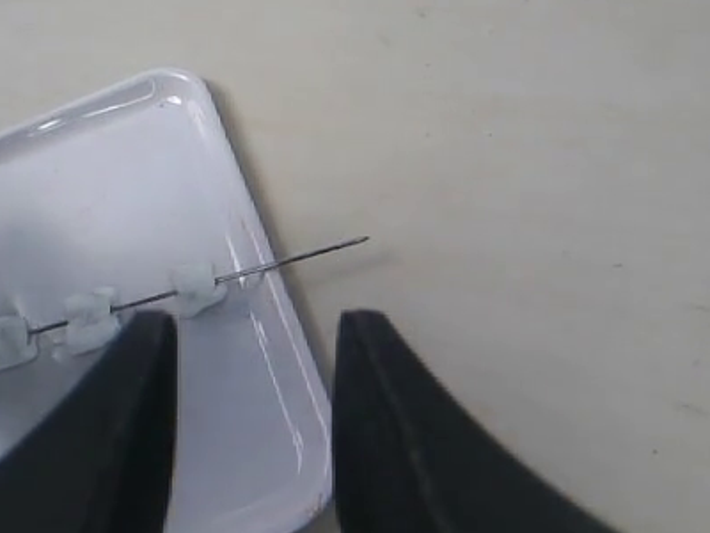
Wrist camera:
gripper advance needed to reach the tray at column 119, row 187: 33.1 centimetres
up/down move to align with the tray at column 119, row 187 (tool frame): down 11.5 centimetres
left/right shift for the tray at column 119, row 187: left 7.2 centimetres
